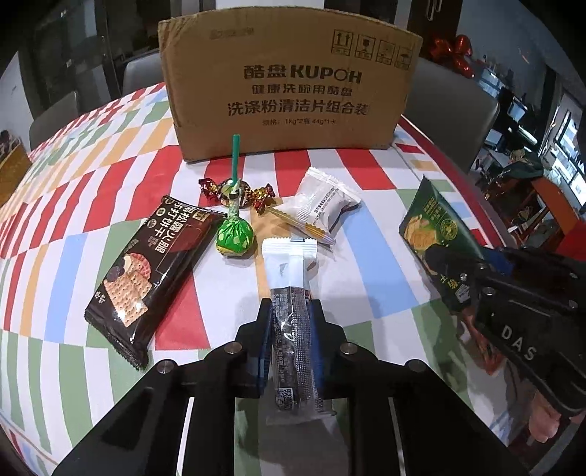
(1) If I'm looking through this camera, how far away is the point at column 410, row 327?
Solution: Estimated at 12.8 centimetres.
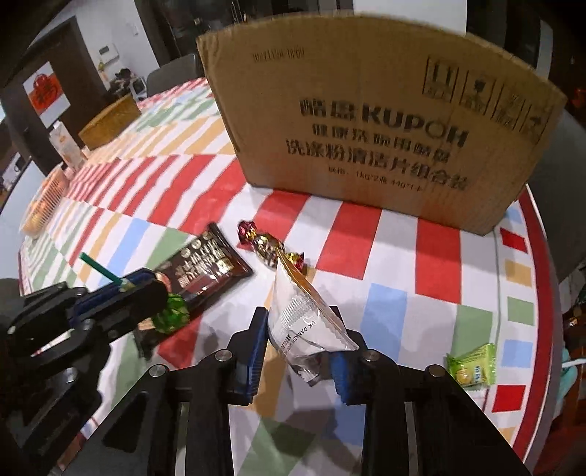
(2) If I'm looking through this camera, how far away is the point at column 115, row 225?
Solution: Estimated at 23.3 centimetres.
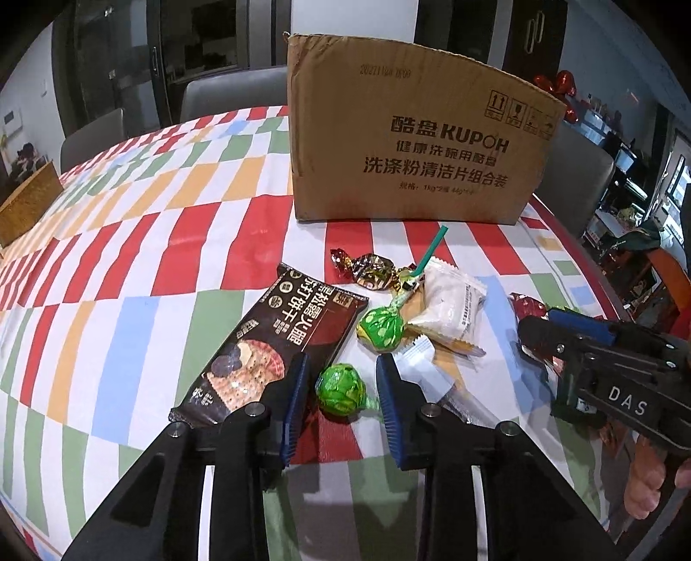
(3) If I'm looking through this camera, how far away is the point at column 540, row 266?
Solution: Estimated at 20.7 centimetres.
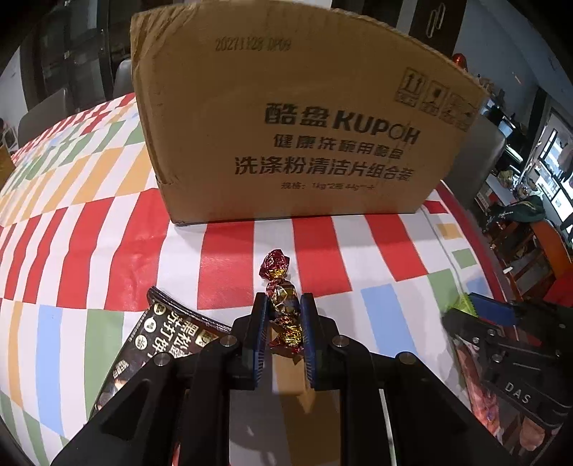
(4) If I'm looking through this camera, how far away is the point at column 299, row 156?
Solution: Estimated at 12.4 centimetres.
